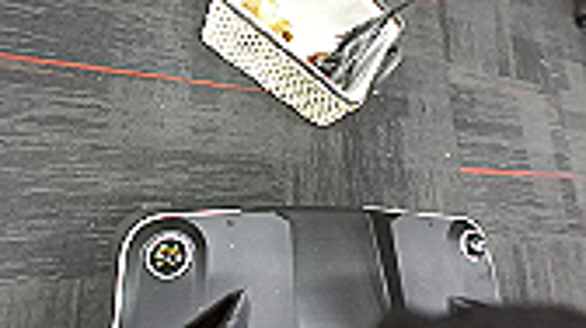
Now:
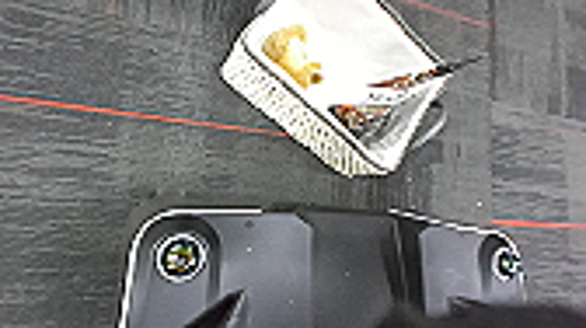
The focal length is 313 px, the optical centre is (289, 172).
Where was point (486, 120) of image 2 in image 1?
[444, 80]
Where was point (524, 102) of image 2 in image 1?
[477, 66]
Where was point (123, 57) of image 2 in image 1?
[112, 22]
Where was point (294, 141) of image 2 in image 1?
[273, 96]
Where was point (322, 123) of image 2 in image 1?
[295, 66]
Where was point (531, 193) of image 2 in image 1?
[494, 145]
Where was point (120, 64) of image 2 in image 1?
[109, 28]
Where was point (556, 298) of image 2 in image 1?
[527, 239]
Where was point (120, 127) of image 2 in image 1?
[111, 82]
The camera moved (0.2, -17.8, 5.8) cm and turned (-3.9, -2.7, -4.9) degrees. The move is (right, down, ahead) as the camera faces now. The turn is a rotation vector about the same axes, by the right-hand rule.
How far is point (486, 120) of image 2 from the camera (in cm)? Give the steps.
Same point in image 1: (444, 80)
Lens distortion: small
Corrected for the turn = (444, 80) rotated by (3.9, 2.7, 4.9) degrees = (475, 69)
Disparity in y = 69 - 120 = -51 px
Pixels from centre = 69 - 172 = -103 px
Depth = (focal length × move down - pixels from centre × move ahead) / disparity = (313 × (-17.8) - (-103) × 5.8) / (-51) = (-5571.4 - (-597.4)) / (-51) = -4974 / (-51) = 97.5 cm
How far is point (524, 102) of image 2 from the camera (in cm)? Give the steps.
Same point in image 1: (477, 66)
Lens distortion: small
Corrected for the turn = (477, 66) rotated by (3.9, 2.7, 4.9) degrees = (513, 56)
Disparity in y = 56 - 102 = -46 px
Pixels from centre = 56 - 172 = -116 px
Depth = (focal length × move down - pixels from centre × move ahead) / disparity = (313 × (-17.8) - (-116) × 5.8) / (-46) = (-5571.4 - (-672.8)) / (-46) = -4898.6 / (-46) = 106.5 cm
